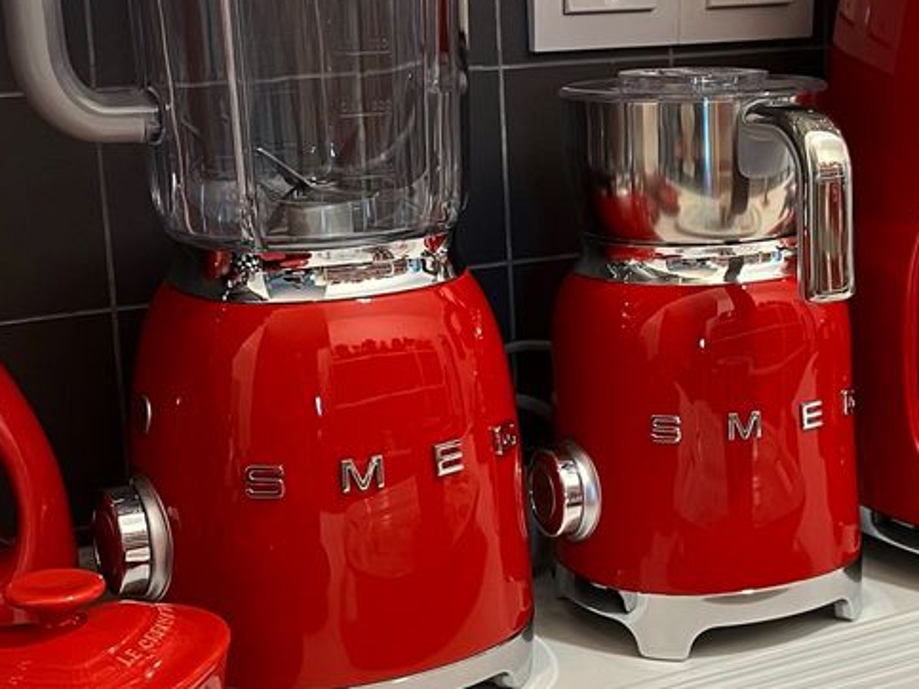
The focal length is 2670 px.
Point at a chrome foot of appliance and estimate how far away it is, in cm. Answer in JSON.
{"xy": [710, 611], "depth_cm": 115.3}
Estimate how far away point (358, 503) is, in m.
1.065
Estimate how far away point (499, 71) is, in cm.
130.2
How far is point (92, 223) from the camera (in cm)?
121.2
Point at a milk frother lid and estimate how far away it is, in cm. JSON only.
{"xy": [691, 86], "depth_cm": 116.0}
